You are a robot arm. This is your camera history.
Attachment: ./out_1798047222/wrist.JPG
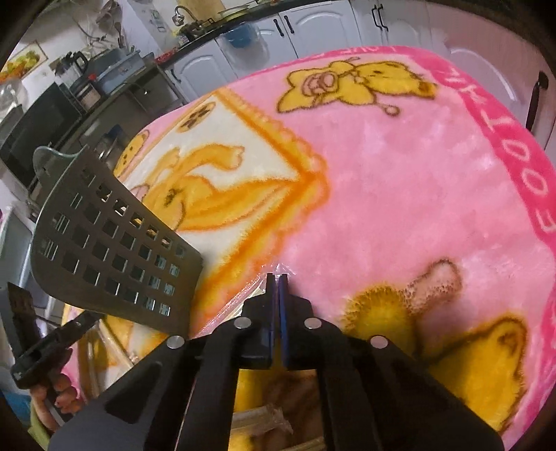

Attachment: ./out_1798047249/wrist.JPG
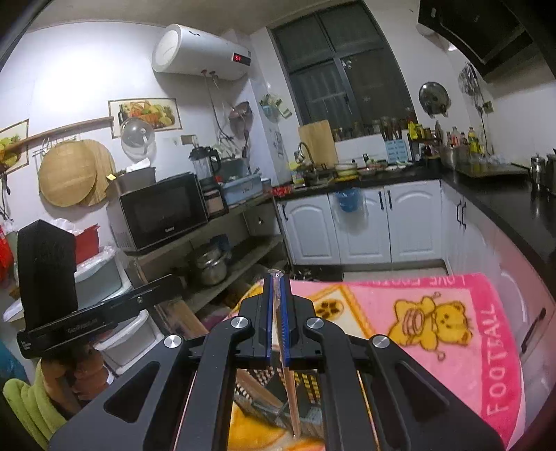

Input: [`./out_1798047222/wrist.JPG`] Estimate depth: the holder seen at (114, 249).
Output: 9.2 centimetres
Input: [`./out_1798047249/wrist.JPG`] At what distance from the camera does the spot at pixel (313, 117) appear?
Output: 198.2 centimetres
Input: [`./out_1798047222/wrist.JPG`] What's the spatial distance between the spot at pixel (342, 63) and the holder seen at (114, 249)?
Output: 38.8 centimetres
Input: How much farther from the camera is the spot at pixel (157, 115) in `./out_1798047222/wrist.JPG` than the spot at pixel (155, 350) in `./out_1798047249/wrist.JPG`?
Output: 116.7 centimetres
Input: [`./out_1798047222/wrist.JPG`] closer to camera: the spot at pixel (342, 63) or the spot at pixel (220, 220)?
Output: the spot at pixel (220, 220)
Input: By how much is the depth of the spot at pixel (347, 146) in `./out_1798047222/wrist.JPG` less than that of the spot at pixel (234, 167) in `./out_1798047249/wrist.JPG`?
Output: 143.3 centimetres
